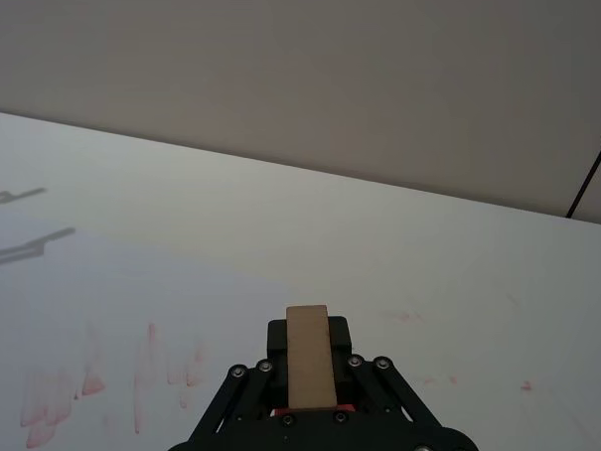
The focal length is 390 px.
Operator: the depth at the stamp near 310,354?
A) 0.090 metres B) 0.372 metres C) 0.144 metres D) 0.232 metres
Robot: C
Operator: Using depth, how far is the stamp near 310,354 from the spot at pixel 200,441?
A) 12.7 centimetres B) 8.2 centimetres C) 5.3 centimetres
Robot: C
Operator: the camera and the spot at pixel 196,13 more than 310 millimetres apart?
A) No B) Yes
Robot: B
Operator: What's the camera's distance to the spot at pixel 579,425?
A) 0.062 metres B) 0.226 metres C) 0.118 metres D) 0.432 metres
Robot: B
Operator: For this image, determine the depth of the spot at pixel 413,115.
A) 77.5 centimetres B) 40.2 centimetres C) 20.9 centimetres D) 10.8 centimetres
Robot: B
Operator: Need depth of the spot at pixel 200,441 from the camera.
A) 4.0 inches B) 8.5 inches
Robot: A
